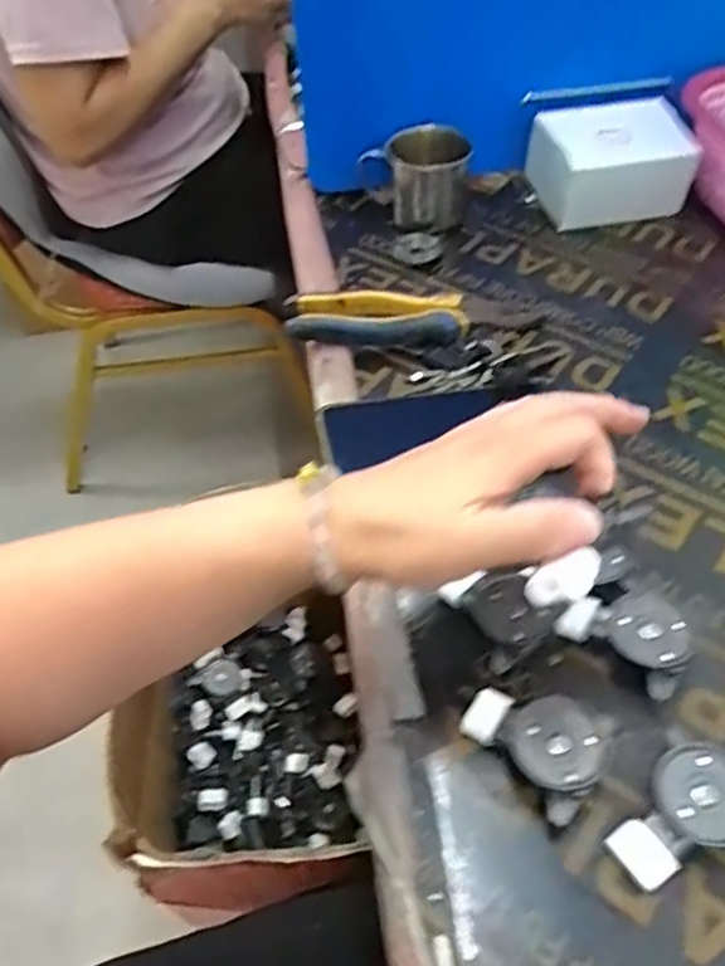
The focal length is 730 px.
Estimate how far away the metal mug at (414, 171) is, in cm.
66.2
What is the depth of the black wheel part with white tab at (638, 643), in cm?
39.3
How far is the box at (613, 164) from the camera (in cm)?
67.0
